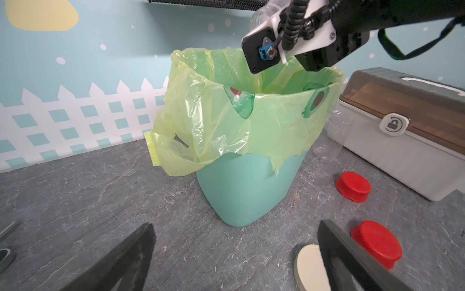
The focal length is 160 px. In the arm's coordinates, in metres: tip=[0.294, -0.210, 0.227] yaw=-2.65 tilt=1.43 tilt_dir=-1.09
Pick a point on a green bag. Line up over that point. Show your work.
Green bag: pixel (231, 110)
Going straight down, the gripper lands: below the picture
Gap right in the picture ≈ -0.006 m
Gap up in the picture ≈ 0.089 m
Picture right, in the arm's axes = (cos(yaw), sin(yaw)) = (cos(-2.65), sin(-2.65)) = (-0.882, -0.472)
Picture up, in the arm's axes = (-sin(yaw), cos(yaw)) = (0.472, -0.882)
Move = gap right · picture right + gap up · picture up = -0.006 · (-0.882, -0.472) + 0.089 · (0.472, -0.882) = (0.047, -0.076) m
New position = tip + move = (0.294, -0.210) + (0.047, -0.076) = (0.341, -0.286) m
Distance to move = √(0.047² + (-0.076)²) = 0.089 m
Lined up before the move (within 0.02 m)? 0.089 ≥ 0.02, so no
